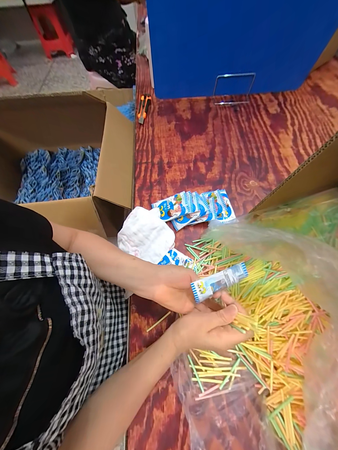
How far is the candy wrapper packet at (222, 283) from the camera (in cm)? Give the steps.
Opposite edges: (193, 294), (246, 267)
Real span parallel to the image plane ≈ 10.4 cm
Span in the image = sqrt((246 - 193)^2 + (294 - 267)^2) = 59 px
Focal length ≈ 160 px
Distance from the camera = focal length * real span / span in the image = 160 * 10.4 / 59 = 28.2 cm
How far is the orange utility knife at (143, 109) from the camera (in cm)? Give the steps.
Opposite edges: (146, 94), (140, 124)
Real span parallel to the image plane ≈ 12.1 cm
Span in the image = sqrt((146 - 140)^2 + (124 - 94)^2) = 31 px
Distance from the camera = focal length * real span / span in the image = 160 * 12.1 / 31 = 62.5 cm
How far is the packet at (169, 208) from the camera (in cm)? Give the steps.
Opposite edges: (152, 208), (186, 195)
Real span parallel to the image plane ≈ 10.1 cm
Span in the image = sqrt((186 - 152)^2 + (208 - 195)^2) = 36 px
Distance from the camera = focal length * real span / span in the image = 160 * 10.1 / 36 = 44.9 cm
